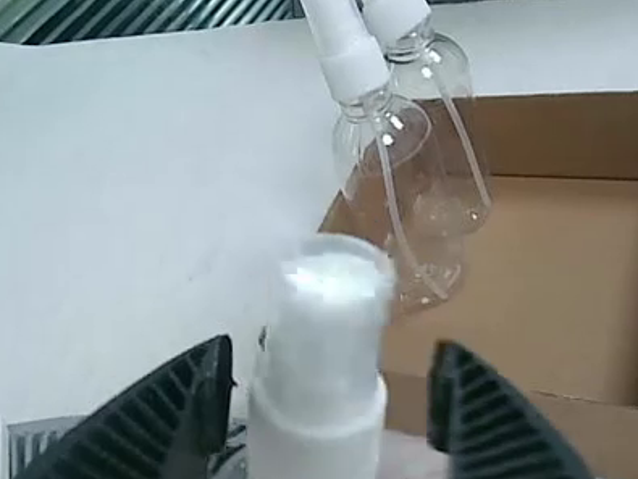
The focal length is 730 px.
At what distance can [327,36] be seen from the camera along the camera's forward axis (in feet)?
0.866

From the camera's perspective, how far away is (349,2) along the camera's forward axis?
0.861ft

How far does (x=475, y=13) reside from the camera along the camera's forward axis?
1.707 ft

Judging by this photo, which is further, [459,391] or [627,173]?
[627,173]

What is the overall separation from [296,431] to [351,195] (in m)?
0.188

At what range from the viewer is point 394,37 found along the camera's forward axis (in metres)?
0.292

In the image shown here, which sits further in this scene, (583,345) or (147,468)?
(583,345)

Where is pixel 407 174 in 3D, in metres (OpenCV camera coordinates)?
(0.036, -0.026, 0.301)

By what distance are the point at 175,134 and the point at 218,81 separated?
0.206 ft

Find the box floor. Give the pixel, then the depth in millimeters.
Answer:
(595,263), 333 millimeters

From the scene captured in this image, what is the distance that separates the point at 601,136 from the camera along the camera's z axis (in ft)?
1.131

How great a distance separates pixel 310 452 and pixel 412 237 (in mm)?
208

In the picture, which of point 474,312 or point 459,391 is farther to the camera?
point 474,312

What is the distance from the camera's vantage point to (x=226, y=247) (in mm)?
405

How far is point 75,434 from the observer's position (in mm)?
102

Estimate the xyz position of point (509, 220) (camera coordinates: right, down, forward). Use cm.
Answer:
(9.4, -1.0, 36.5)

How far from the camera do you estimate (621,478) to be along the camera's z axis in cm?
26.0

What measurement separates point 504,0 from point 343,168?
29.0 centimetres
